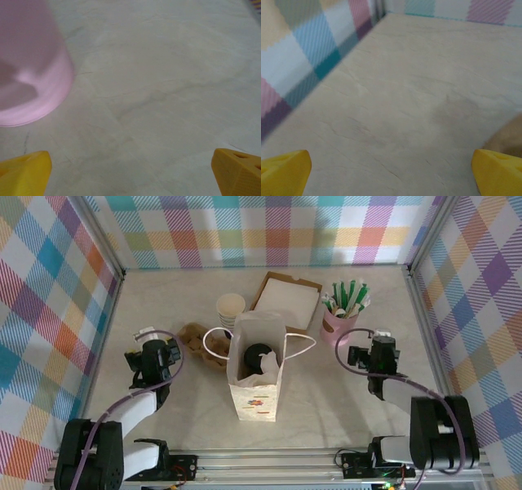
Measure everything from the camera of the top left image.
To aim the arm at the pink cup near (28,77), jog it 3 inches left and 1 inch up.
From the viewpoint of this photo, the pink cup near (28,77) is 4 inches away.
